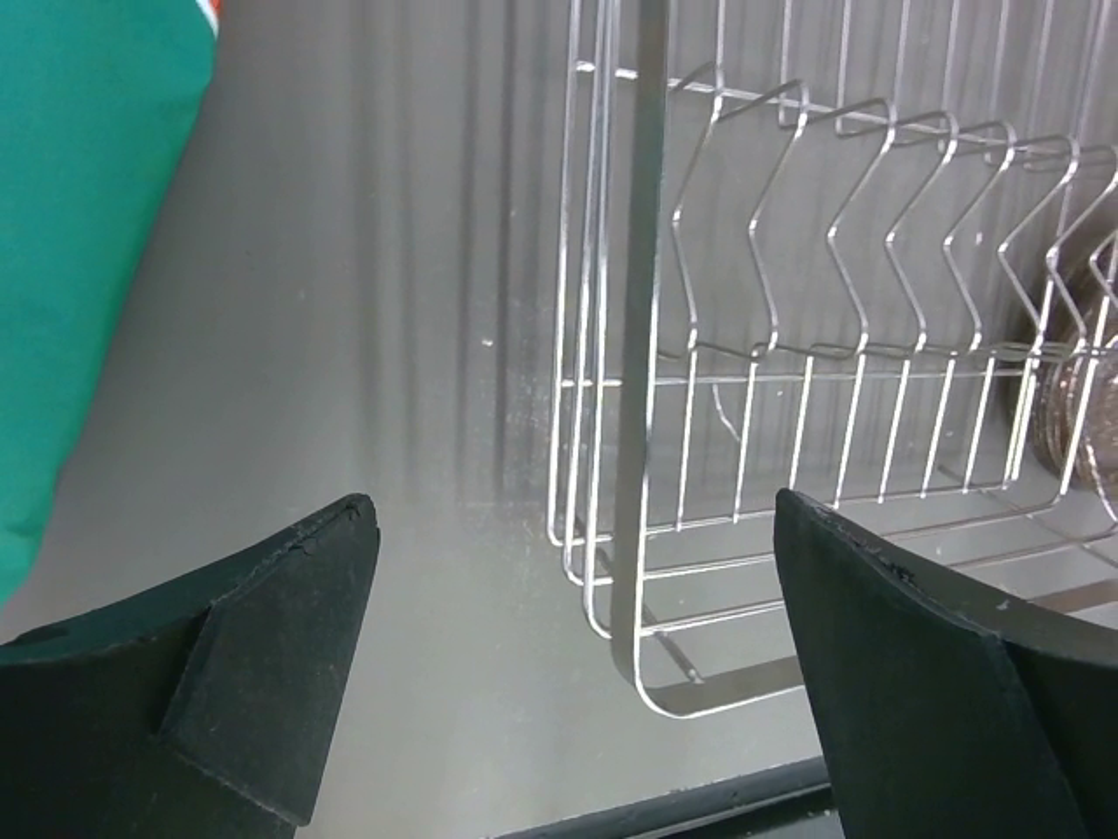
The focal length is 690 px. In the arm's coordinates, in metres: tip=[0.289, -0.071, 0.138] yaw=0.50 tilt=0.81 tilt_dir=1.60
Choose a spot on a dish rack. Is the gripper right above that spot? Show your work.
Dish rack: pixel (835, 205)
Where the gripper would land: (437, 421)
Offset right in the picture ~ 0.189 m
Offset up in the picture ~ 0.087 m
Picture right, in the arm's axes = (cos(yaw), sin(yaw)) = (cos(0.50), sin(0.50)) = (0.878, 0.479)
Picture up, in the arm's axes = (-sin(yaw), cos(yaw)) = (-0.479, 0.878)
Move = offset right * picture right + offset up * picture up = 0.189 * (0.878, 0.479) + 0.087 * (-0.479, 0.878) = (0.124, 0.167) m
Target = tip + move = (0.289, -0.071) + (0.124, 0.167) = (0.413, 0.096) m
Distance to move = sqrt(0.124**2 + 0.167**2) = 0.208 m
Lined up (within 0.02 m)? 0.208 >= 0.02, so no
